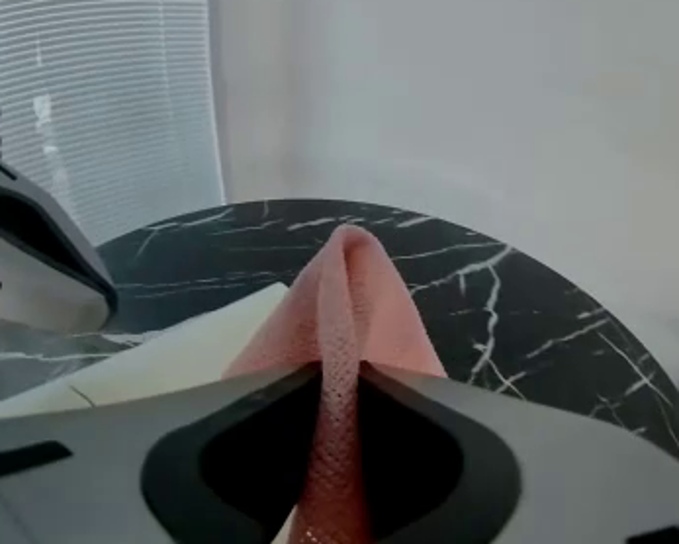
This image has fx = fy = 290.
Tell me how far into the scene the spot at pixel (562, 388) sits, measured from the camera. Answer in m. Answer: 0.249
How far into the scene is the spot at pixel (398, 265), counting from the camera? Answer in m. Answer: 0.394
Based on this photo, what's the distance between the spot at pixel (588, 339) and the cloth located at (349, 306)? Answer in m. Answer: 0.357
